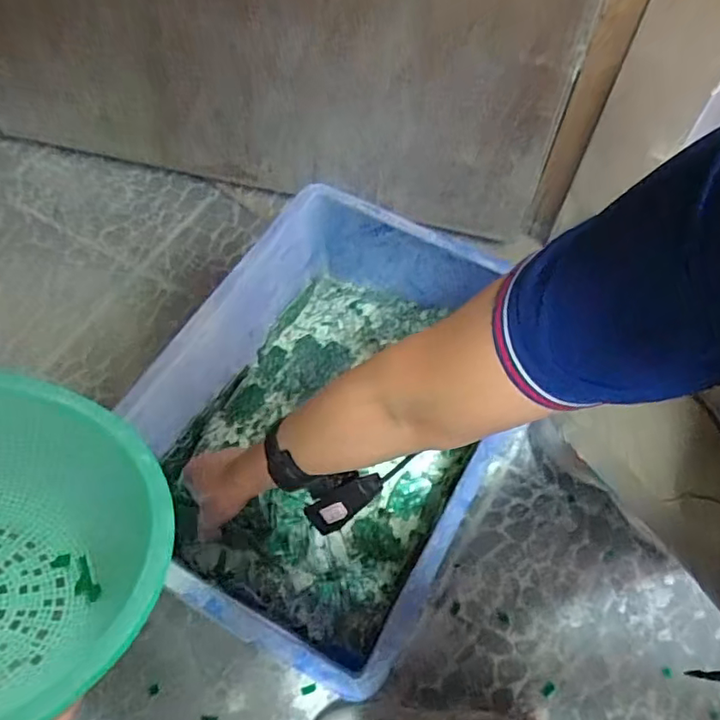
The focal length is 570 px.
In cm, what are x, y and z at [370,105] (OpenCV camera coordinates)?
(1.4, -32.3, 75.8)

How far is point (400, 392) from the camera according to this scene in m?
0.37

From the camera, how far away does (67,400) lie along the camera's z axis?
384 millimetres

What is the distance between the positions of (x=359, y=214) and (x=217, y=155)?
31.0 centimetres

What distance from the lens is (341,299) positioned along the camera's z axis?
32.08 inches

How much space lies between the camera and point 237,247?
895mm

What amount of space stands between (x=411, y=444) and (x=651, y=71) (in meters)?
0.50

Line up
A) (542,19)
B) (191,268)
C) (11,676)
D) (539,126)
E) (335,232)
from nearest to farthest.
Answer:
(11,676)
(542,19)
(539,126)
(335,232)
(191,268)

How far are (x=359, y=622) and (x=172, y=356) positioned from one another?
0.34 m

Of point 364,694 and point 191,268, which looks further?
point 191,268

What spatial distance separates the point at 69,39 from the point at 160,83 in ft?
0.48

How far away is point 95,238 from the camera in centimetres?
92.8

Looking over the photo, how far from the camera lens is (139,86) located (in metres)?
0.85

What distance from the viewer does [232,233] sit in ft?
2.99

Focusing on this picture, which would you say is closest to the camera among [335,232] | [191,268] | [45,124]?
[335,232]

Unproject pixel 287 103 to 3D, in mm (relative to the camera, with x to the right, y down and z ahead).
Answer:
(-93, -335, 785)

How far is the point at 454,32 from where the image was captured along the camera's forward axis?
0.63m

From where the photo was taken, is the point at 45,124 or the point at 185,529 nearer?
the point at 185,529

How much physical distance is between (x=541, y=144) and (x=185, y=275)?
20.61 inches

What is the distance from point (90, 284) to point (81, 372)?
0.14 meters

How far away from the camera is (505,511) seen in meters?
0.69

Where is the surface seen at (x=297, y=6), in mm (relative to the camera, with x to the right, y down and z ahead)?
(-69, -392, 673)

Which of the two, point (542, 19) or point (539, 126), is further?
point (539, 126)
